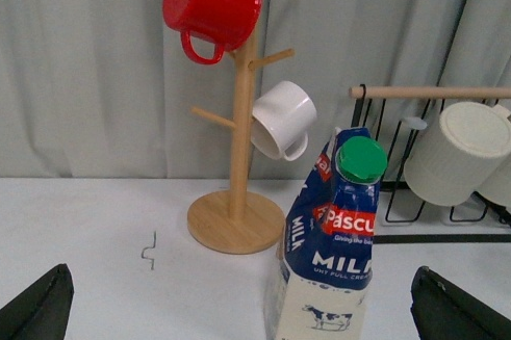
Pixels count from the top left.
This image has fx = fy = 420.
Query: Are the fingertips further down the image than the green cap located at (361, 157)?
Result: Yes.
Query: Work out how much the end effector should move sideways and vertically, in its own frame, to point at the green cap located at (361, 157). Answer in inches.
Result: Right 4.0 inches, then down 2.1 inches.
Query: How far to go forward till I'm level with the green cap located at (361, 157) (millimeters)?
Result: Roughly 170 millimeters.
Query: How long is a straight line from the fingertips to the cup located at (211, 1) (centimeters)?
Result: Roughly 31.3 centimeters.
